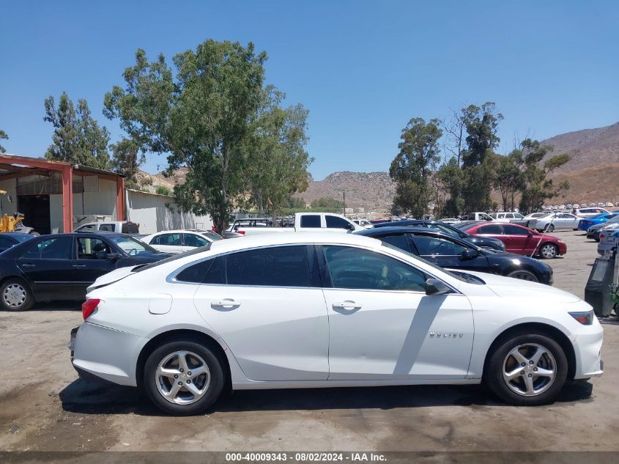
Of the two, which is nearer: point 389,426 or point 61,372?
point 389,426

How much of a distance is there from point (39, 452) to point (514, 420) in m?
3.96

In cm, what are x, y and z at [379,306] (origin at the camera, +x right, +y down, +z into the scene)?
(63, 68, 458)

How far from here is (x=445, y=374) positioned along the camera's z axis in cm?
463

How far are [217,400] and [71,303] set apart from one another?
22.7 ft

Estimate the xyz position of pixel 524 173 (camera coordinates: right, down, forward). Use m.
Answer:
(20.95, -5.70, 49.19)

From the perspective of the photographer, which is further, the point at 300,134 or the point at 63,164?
the point at 300,134

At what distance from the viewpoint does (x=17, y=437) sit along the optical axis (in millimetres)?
4281

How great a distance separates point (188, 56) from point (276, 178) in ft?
46.5

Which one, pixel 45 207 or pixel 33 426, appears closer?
pixel 33 426

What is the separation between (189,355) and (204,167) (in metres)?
20.5

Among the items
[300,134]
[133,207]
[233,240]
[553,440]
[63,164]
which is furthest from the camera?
[300,134]

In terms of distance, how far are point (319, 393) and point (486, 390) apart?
1665 mm

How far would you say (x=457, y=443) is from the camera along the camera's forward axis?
4.04 meters

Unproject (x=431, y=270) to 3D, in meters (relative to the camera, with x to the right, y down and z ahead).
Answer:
(1.16, 0.37, 4.81)

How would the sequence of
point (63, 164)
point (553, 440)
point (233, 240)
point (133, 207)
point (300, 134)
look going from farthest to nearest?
point (300, 134) → point (133, 207) → point (63, 164) → point (233, 240) → point (553, 440)

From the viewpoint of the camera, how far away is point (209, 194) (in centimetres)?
2434

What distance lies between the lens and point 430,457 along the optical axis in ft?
12.5

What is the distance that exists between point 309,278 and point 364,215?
2725 inches

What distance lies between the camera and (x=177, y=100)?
2467 centimetres

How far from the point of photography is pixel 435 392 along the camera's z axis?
16.7 ft

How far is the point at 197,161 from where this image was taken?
960 inches

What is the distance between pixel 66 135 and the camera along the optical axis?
4028cm
